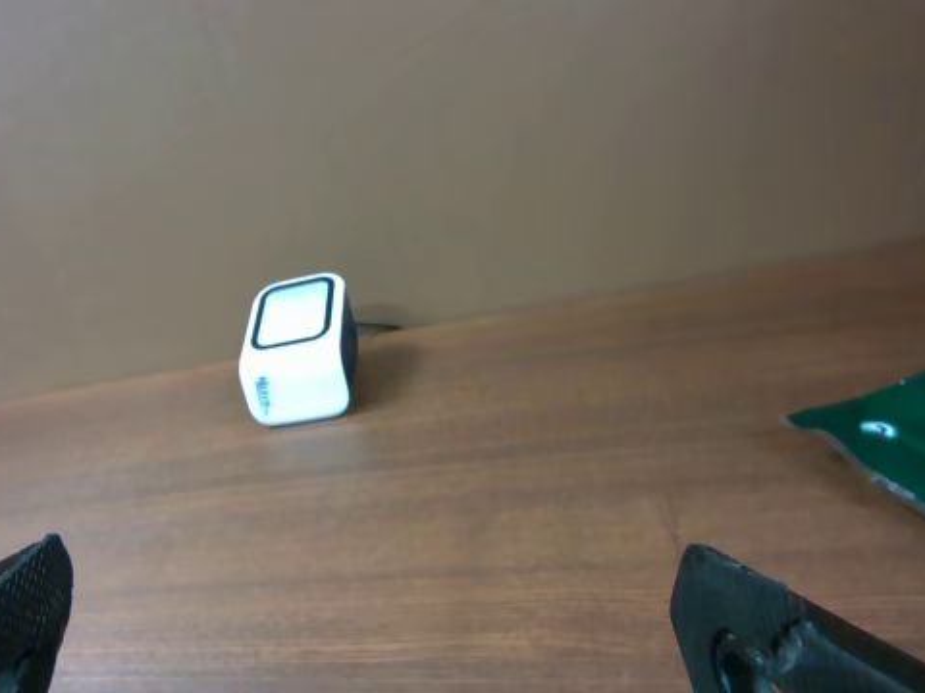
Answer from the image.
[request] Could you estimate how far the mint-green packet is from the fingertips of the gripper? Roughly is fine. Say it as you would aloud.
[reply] Three hundred sixty-six millimetres
